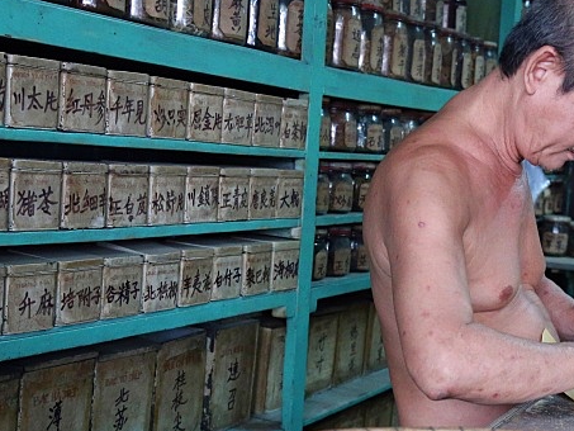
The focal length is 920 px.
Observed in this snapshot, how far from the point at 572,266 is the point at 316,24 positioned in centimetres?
263

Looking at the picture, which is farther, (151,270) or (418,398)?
(151,270)

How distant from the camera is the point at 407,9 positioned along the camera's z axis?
11.5ft

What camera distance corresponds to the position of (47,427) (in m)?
2.22

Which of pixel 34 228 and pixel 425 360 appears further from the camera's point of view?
pixel 34 228

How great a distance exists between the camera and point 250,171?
2711mm

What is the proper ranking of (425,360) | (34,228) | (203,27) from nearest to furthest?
1. (425,360)
2. (34,228)
3. (203,27)

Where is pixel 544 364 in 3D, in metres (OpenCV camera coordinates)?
(0.42, 0.24, 1.46)

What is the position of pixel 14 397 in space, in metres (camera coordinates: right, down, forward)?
(-0.62, 0.41, 2.12)

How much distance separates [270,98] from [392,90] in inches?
29.1

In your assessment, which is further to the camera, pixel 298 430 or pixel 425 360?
pixel 298 430

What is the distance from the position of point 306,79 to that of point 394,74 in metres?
0.61

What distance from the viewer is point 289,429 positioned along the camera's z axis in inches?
117

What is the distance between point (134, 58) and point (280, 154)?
29.0 inches

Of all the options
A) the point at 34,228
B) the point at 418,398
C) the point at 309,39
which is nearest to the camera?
the point at 418,398

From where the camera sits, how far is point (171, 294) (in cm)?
243

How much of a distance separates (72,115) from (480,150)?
2.96ft

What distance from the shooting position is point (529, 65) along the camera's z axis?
1673 millimetres

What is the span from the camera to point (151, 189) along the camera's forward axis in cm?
237

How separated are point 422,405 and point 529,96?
61 centimetres

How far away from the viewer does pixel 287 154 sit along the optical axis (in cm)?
287

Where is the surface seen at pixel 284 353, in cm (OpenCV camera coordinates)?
(-1, 46, 303)

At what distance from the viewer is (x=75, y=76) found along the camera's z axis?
2081 millimetres
